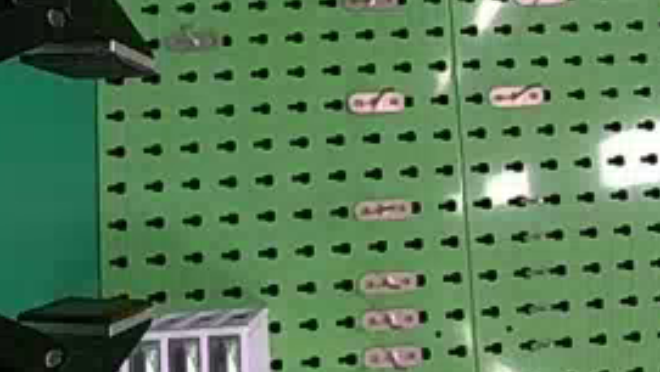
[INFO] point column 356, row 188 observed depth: 29 inches.
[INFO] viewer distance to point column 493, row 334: 28 inches.
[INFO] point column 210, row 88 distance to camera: 29 inches.
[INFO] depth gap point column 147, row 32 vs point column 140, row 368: 7 inches.
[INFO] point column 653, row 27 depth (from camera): 29 inches.
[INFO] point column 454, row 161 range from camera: 29 inches.
